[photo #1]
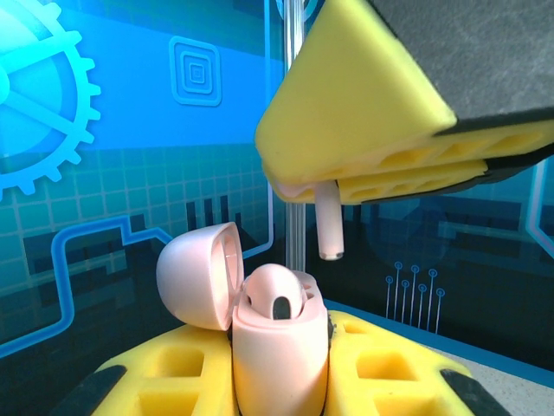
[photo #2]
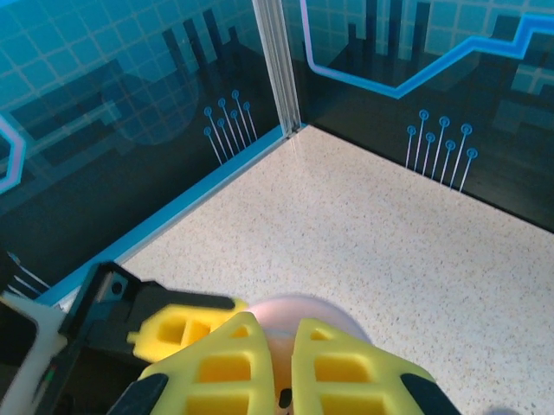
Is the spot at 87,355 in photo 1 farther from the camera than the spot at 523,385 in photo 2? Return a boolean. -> true
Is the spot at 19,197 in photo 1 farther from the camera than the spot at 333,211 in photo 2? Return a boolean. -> false
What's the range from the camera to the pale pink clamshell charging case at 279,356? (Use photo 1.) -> 0.066 meters
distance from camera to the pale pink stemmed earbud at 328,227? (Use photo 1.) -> 0.085 meters
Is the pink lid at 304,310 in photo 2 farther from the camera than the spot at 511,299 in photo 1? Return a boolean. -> false
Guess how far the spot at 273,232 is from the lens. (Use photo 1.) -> 0.855 meters
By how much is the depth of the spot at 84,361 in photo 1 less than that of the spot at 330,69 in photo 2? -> 0.149 meters
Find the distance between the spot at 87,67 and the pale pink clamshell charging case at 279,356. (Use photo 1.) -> 0.550 meters
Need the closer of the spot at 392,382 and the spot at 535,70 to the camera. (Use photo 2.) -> the spot at 392,382
